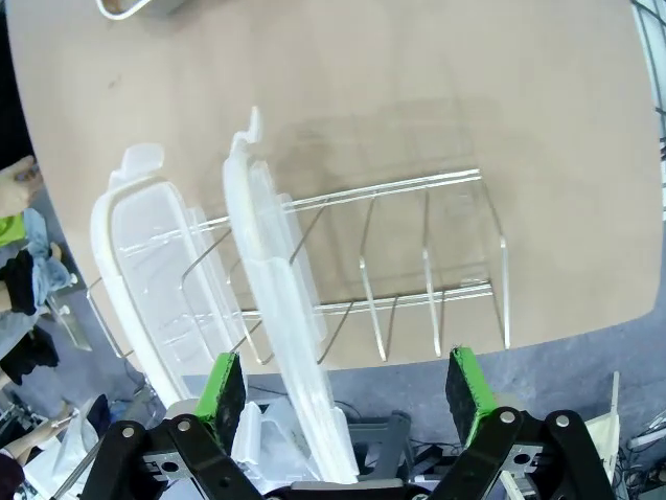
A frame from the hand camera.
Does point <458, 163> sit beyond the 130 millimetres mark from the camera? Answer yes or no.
yes
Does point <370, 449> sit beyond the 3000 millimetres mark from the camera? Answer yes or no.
no
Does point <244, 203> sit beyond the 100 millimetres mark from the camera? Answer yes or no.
yes
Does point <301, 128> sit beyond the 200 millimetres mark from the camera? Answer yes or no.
yes
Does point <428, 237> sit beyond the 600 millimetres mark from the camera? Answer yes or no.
no
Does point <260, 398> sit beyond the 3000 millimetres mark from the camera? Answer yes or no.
no
